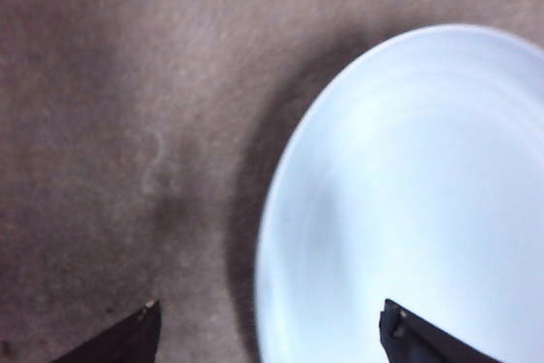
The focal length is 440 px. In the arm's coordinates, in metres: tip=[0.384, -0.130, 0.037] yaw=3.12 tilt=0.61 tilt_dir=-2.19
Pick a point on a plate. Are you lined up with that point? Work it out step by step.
Plate: at (422, 192)
Going straight down, the gripper lands at: (252, 312)
Offset right in the image ≈ 0.077 m
Offset up in the image ≈ 0.048 m
Image right, in the arm's axes = (cos(yaw), sin(yaw)) = (cos(3.12), sin(3.12)) = (-1.000, 0.022)
Image up, in the arm's axes = (-sin(yaw), cos(yaw)) = (-0.022, -1.000)
Move = offset right * image right + offset up * image up = 0.077 * (-1.000, 0.022) + 0.048 * (-0.022, -1.000) = (-0.078, -0.046) m
New position = tip + move = (0.384, -0.130) + (-0.078, -0.046) = (0.306, -0.176) m
Distance to move = sqrt((-0.078)^2 + (-0.046)^2) = 0.091 m
Lined up (within 0.02 m)? 0.091 >= 0.02, so no
